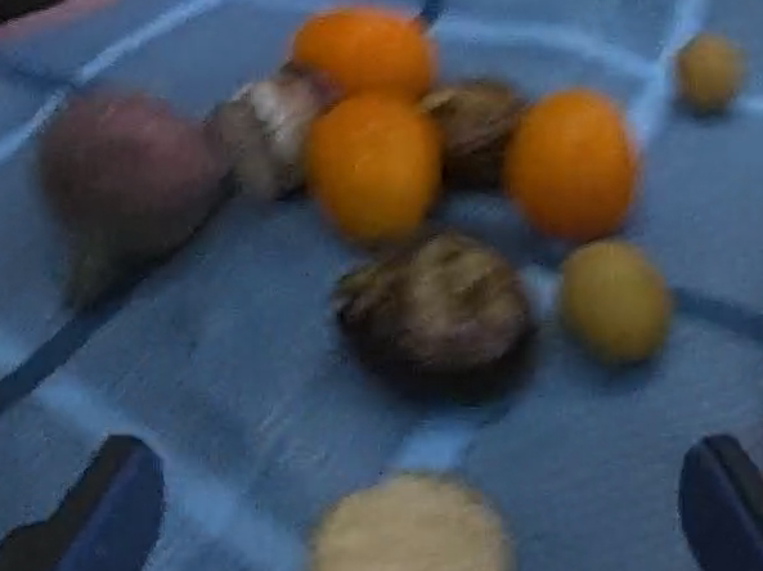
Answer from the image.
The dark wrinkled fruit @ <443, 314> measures 38 mm across.
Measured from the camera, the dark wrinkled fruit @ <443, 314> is 162 mm away.
